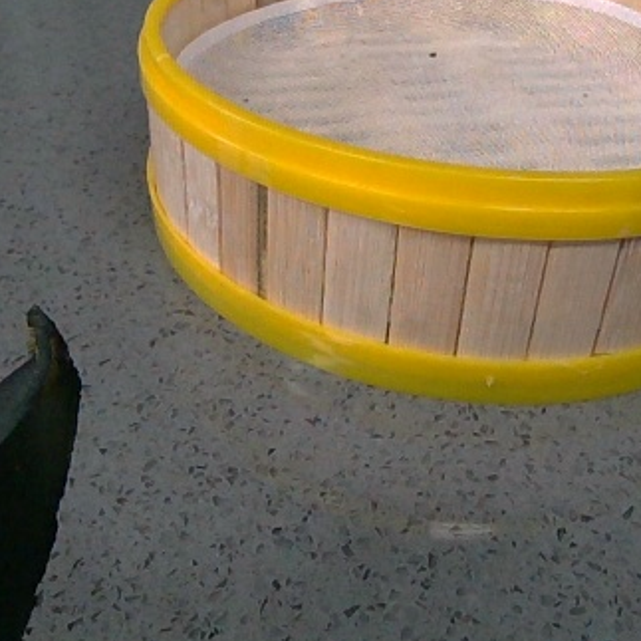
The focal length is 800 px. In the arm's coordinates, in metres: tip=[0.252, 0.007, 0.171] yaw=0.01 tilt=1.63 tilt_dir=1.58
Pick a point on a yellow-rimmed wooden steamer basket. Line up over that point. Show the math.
Yellow-rimmed wooden steamer basket: at (417, 274)
Going straight down, the gripper lands: below the picture
Error right in the picture ≈ 0.014 m
Error up in the picture ≈ 0.079 m
Picture right, in the arm's axes = (cos(yaw), sin(yaw)) = (cos(0.01), sin(0.01)) = (1.000, 0.010)
Picture up, in the arm's axes = (-sin(yaw), cos(yaw)) = (-0.010, 1.000)
Move = error right × picture right + error up × picture up = 0.014 × (1.000, 0.010) + 0.079 × (-0.010, 1.000) = (0.013, 0.079) m
Target = tip + move = (0.252, 0.007) + (0.013, 0.079) = (0.265, 0.086) m
Length of the move = √(0.013² + 0.079²) = 0.080 m
Lined up already (within 0.02 m)? 0.080 ≥ 0.02, so no
